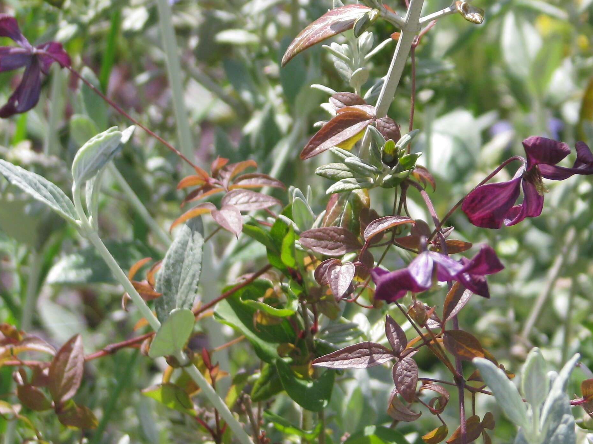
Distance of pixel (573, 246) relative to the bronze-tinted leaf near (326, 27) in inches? 11.6
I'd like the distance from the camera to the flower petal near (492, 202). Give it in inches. 15.2
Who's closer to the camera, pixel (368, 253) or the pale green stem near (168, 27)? pixel (368, 253)
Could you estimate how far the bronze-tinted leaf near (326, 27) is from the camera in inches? 15.5
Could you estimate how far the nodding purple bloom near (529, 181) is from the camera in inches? 15.3
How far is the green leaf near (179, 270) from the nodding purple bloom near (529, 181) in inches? 4.8
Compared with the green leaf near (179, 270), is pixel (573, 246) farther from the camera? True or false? true
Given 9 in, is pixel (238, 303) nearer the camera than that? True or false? false
